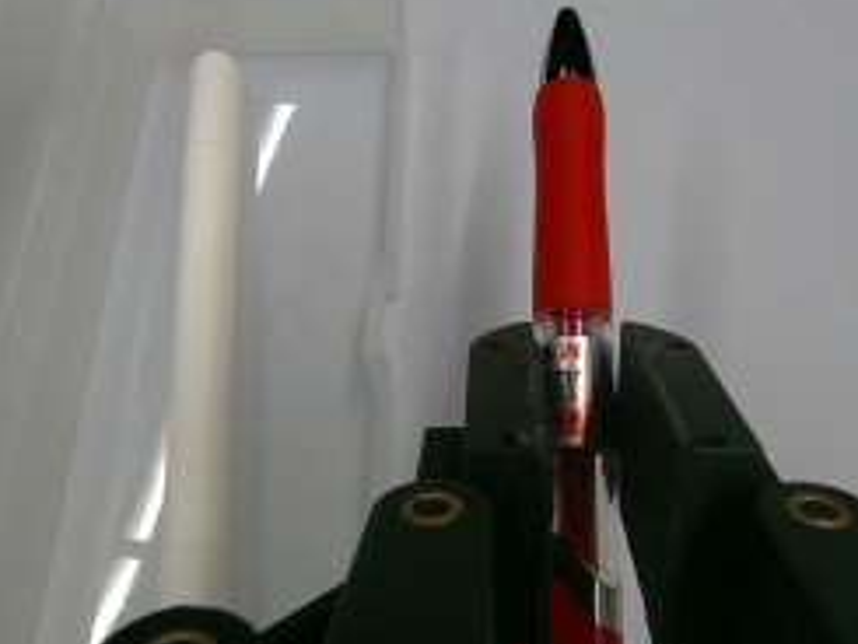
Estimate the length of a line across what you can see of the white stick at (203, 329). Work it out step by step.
Real span ≈ 1.1 cm
Edges: (178, 329), (234, 331)
Apparent span = √((234 − 178)² + (331 − 329)²) = 56 px
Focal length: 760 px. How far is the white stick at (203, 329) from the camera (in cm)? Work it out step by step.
Depth = focal length × real span ÷ apparent span = 760 × 1.1 ÷ 56 = 14.9 cm
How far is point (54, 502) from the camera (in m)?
0.158
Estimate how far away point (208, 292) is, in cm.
16.4
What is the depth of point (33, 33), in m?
0.172
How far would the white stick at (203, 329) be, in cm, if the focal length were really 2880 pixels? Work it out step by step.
Depth = focal length × real span ÷ apparent span = 2880 × 1.1 ÷ 56 = 56.6 cm
